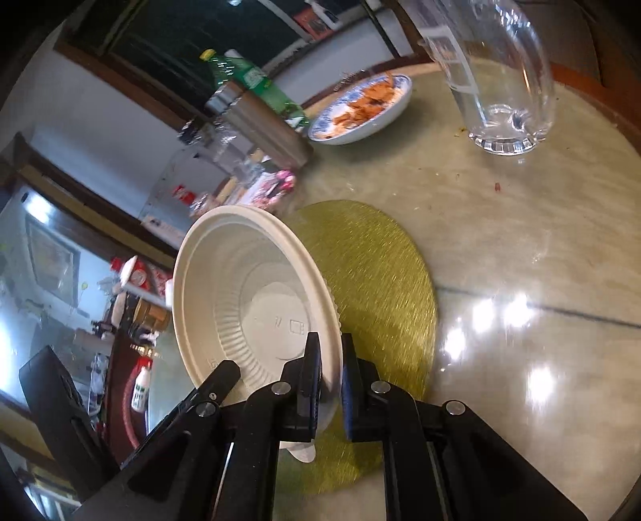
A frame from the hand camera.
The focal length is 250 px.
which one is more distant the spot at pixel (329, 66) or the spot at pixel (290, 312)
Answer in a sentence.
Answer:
Ranking the spot at pixel (329, 66) and the spot at pixel (290, 312) by depth, the farther comes out as the spot at pixel (329, 66).
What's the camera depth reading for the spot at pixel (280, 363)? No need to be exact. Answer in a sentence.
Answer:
The camera is separated from the spot at pixel (280, 363) by 163 mm.
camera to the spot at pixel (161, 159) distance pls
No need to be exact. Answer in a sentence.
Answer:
The image puts the spot at pixel (161, 159) at a depth of 1273 mm.
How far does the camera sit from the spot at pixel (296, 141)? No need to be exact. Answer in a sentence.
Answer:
The image puts the spot at pixel (296, 141) at a depth of 350 mm.
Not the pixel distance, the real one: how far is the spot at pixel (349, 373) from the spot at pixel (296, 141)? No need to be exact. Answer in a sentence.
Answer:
The segment joining the spot at pixel (349, 373) and the spot at pixel (296, 141) has a length of 367 mm.
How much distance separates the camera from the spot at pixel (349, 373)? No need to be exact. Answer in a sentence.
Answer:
The spot at pixel (349, 373) appears at a camera distance of 88 mm.
